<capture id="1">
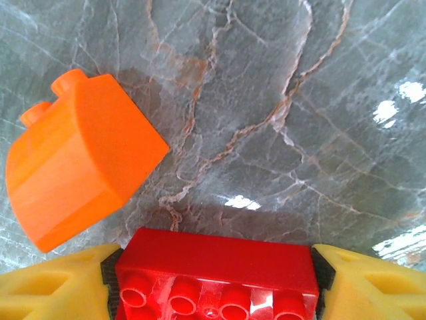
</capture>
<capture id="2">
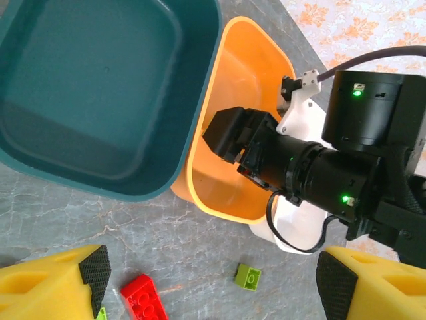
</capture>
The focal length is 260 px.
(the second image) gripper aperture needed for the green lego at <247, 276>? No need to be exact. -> 40 millimetres
